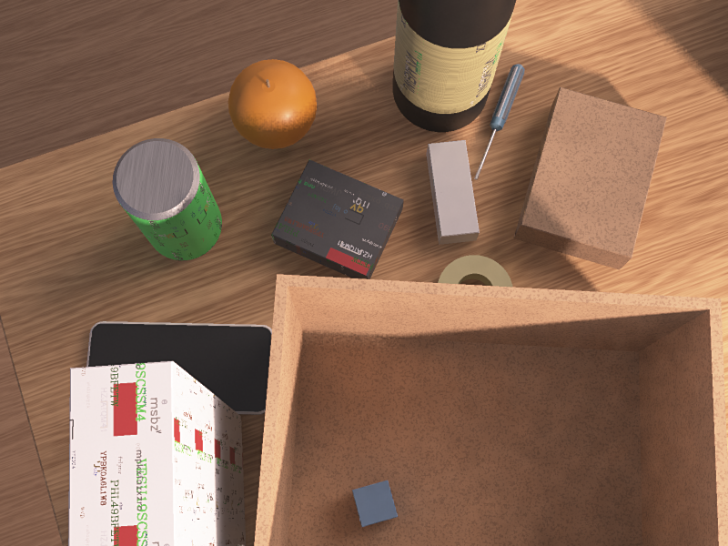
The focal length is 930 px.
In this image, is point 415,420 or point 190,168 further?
point 415,420

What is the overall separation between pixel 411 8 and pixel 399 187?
0.194 meters

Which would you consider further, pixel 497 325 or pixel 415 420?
pixel 415 420

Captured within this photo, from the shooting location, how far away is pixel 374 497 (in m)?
0.727

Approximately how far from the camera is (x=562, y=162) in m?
0.789

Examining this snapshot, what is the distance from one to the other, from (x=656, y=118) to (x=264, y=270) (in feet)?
1.190

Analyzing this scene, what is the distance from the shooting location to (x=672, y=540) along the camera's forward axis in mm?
673

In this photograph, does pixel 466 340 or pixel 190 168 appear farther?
pixel 466 340

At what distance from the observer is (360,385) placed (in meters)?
0.779

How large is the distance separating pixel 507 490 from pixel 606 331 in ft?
0.510

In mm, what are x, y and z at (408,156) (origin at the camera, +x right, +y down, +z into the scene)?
(40, -105, 834)

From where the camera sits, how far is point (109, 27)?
6.234ft

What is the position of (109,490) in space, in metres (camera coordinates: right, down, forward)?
(-0.131, 0.113, 0.480)

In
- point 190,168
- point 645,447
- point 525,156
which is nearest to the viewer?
point 190,168

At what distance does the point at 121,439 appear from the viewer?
1.596 ft

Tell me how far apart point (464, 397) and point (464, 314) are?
119 millimetres

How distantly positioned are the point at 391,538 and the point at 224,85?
1.301m

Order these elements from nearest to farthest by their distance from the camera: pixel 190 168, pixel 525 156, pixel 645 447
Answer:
pixel 190 168, pixel 645 447, pixel 525 156

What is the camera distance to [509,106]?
833 mm

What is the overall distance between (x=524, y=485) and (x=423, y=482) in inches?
3.24

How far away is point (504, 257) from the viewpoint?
0.810 meters

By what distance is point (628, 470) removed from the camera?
0.761 m

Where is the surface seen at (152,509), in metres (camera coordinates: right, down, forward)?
(-0.109, 0.121, 0.478)
